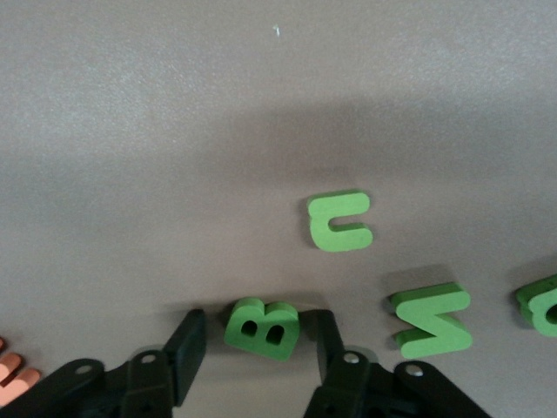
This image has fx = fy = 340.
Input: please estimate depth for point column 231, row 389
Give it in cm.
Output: About 16.6 cm from the camera.
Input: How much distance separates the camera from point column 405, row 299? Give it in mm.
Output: Somewhere near 146 mm.
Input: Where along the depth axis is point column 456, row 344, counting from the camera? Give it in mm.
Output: The camera is 149 mm from point column 456, row 344.
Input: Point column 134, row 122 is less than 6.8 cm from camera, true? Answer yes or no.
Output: no
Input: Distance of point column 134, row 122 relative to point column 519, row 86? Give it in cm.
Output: My estimate is 15.0 cm.
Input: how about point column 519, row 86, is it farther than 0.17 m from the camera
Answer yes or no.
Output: no
